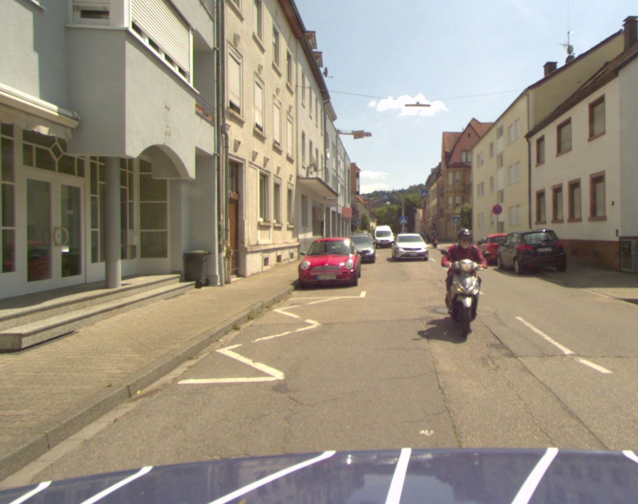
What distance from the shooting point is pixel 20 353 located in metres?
6.06

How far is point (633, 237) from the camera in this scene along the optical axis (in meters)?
13.0

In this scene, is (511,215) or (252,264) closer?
(252,264)

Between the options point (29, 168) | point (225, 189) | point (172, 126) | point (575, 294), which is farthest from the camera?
point (225, 189)

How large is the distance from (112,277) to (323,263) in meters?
5.38

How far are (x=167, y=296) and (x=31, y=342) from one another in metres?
3.81

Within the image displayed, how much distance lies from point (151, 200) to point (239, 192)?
2.81m

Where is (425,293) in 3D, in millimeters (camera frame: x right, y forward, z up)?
(2834, 10997, -1073)

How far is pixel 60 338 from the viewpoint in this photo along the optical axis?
265 inches

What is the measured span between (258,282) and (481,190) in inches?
1121

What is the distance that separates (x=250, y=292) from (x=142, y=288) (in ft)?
9.11

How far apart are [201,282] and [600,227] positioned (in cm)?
1371

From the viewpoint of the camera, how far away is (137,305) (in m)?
8.94

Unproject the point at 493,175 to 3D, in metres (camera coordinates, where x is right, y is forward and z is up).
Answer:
(13.82, 31.74, 6.00)

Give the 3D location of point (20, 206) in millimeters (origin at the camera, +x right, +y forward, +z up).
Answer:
(-4655, 8140, 762)

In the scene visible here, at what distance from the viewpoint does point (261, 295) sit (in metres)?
11.2

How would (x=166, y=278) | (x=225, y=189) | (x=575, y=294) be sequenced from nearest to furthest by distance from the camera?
1. (x=575, y=294)
2. (x=166, y=278)
3. (x=225, y=189)

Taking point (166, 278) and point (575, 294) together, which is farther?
point (166, 278)

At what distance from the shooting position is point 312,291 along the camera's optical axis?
12714mm

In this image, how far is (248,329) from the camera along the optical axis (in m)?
8.25

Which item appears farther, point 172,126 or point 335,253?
point 335,253

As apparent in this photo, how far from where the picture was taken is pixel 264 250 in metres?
16.2

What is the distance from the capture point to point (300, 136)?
2241 centimetres
